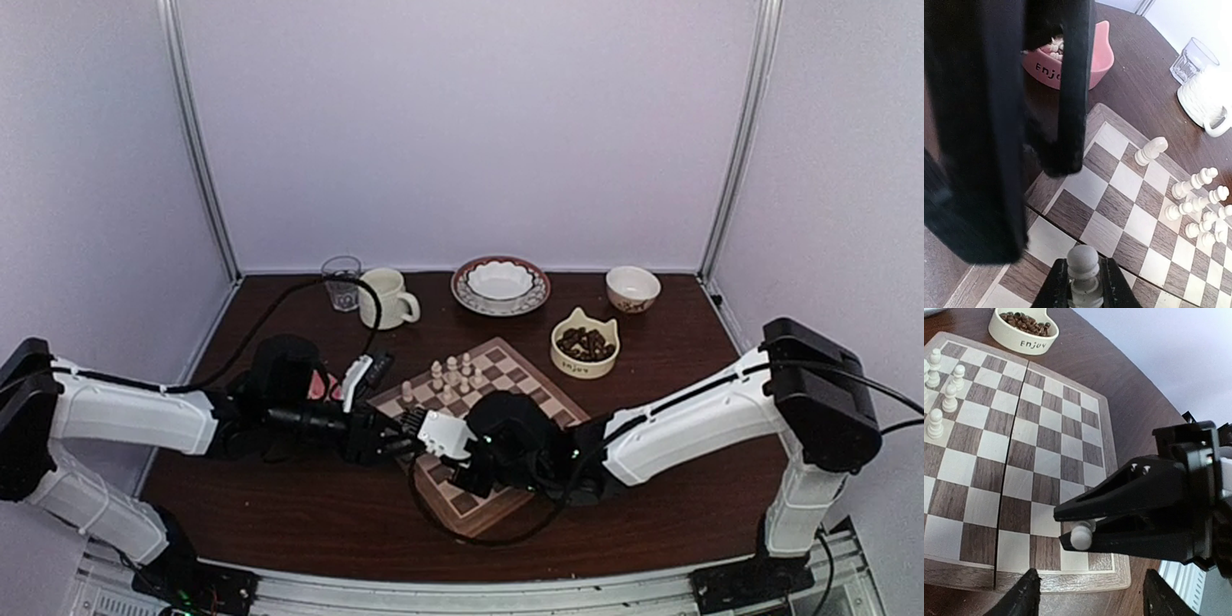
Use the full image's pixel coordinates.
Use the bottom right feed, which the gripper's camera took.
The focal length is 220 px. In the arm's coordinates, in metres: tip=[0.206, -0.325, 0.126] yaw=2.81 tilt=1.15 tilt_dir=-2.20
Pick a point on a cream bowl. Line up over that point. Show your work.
Cream bowl: at (1017, 340)
Spot straight below the gripper: (1032, 587)
Gap right in the image ≈ -0.099 m
Gap up in the image ≈ 0.324 m
Image right, in the arm's axes = (cos(yaw), sin(yaw)) = (cos(2.81), sin(2.81)) = (-0.946, 0.326)
Image up, in the arm's axes = (-sin(yaw), cos(yaw)) = (-0.326, -0.946)
Move = gap right × image right + gap up × image up = -0.099 × (-0.946, 0.326) + 0.324 × (-0.326, -0.946) = (-0.012, -0.339) m
Goal = tip + move = (0.206, -0.325) + (-0.012, -0.339) = (0.194, -0.664) m
Length of the move = √((-0.012)² + (-0.339)²) = 0.339 m
Lined up before the move (within 0.02 m)? 0.339 ≥ 0.02, so no
